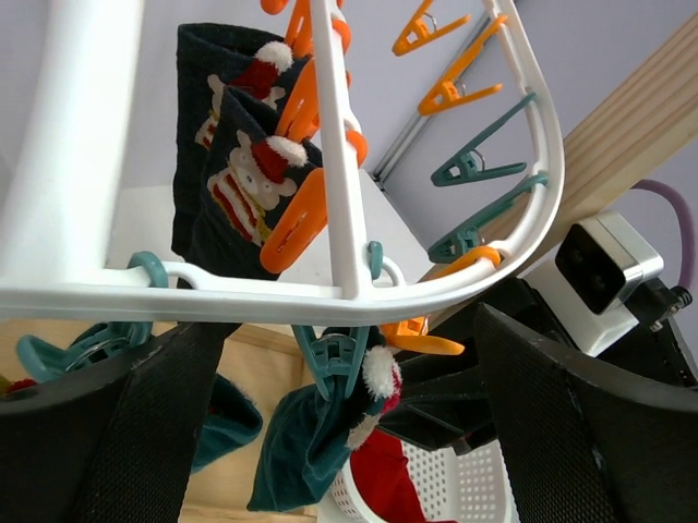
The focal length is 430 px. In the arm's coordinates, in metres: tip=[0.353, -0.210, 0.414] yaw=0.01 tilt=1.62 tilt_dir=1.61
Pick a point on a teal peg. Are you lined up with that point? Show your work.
Teal peg: pixel (335, 356)
Where the gripper would land, going straight down: (347, 315)
Offset right in the image ≈ 0.004 m
Offset up in the image ≈ -0.006 m
Image right, in the arm's axes = (cos(yaw), sin(yaw)) = (cos(0.01), sin(0.01)) = (1.000, 0.010)
Image up, in the arm's axes = (-sin(yaw), cos(yaw)) = (-0.010, 1.000)
Move = offset right × image right + offset up × image up = 0.004 × (1.000, 0.010) + (-0.006) × (-0.010, 1.000) = (0.004, -0.006) m
Target = tip + move = (0.353, -0.210) + (0.004, -0.006) = (0.357, -0.216) m
Distance to move = √(0.004² + (-0.006)²) = 0.007 m
Lined up (within 0.02 m)? 0.007 < 0.02, so yes
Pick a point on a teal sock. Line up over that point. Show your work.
Teal sock: pixel (300, 457)
Where the gripper would land, going straight down: (347, 315)
Offset right in the image ≈ 0.012 m (as if seen from straight overhead; perspective puts the point's pixel left of the landing spot)
Offset up in the image ≈ -0.026 m
Image right, in the arm's axes = (cos(yaw), sin(yaw)) = (cos(0.01), sin(0.01)) = (1.000, 0.010)
Image up, in the arm's axes = (-sin(yaw), cos(yaw)) = (-0.010, 1.000)
Move = offset right × image right + offset up × image up = 0.012 × (1.000, 0.010) + (-0.026) × (-0.010, 1.000) = (0.012, -0.026) m
Target = tip + move = (0.353, -0.210) + (0.012, -0.026) = (0.365, -0.236) m
Distance to move = √(0.012² + (-0.026)²) = 0.029 m
Lined up to begin with (within 0.02 m)? 0.029 ≥ 0.02, so no
